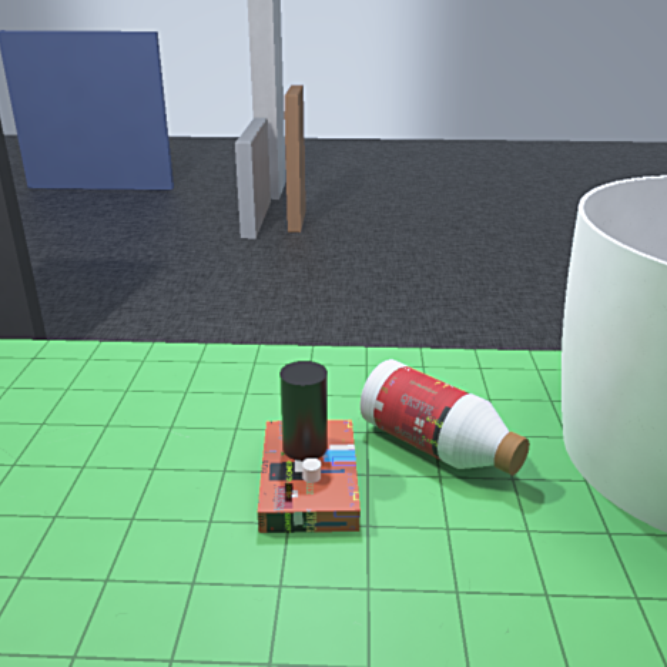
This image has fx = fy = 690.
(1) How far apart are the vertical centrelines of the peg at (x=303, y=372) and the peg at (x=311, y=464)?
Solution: 3.6 centimeters
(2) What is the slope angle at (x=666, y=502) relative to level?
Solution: 80°
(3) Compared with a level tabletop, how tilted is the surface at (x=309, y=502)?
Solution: 0°
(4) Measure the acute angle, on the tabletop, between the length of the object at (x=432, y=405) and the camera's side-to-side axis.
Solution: 43°
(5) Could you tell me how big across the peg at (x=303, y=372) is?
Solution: 3.6 centimeters
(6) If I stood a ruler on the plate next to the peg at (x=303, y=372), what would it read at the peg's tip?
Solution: 6.8 centimeters
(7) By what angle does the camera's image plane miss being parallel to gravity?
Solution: 28°
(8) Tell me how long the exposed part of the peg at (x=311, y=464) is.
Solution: 1.2 centimeters
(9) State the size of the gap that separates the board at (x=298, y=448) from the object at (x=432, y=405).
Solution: 1.1 centimeters
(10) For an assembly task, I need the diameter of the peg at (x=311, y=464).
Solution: 1.3 centimeters
